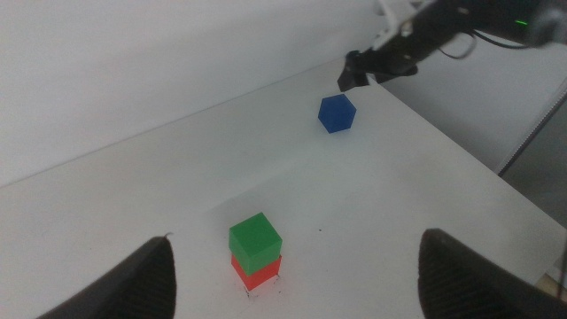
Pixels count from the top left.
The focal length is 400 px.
The gap between the jaw tips and the green cube at pixel column 254, row 239 is about 39.0 cm.
